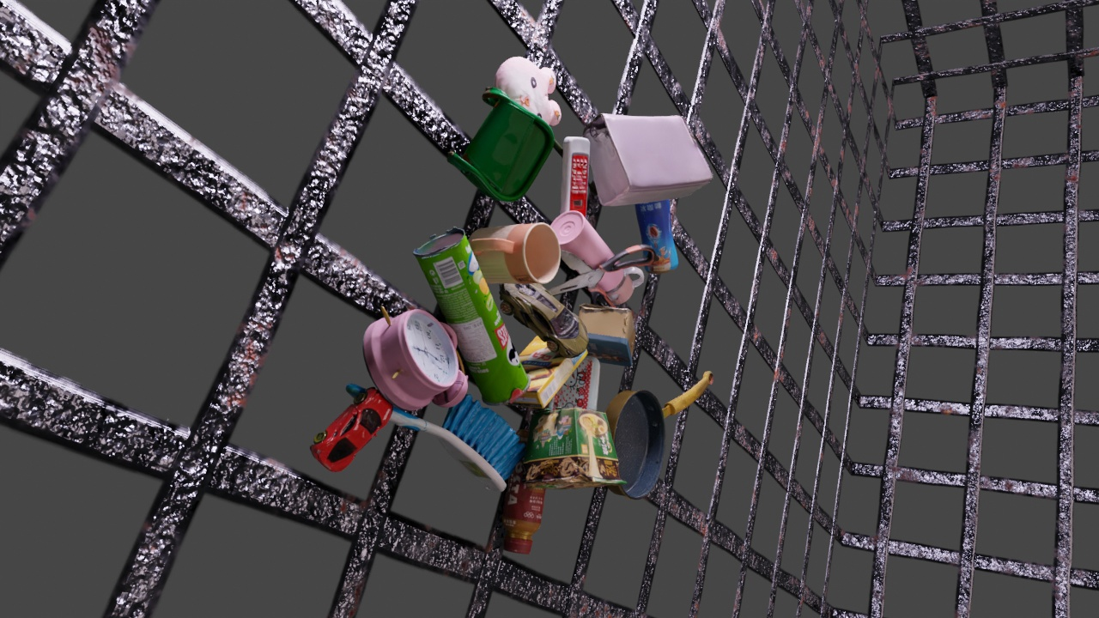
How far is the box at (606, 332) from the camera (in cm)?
125.6
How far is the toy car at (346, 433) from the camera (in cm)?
89.3
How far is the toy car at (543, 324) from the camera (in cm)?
114.7
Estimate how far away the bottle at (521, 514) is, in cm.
115.5
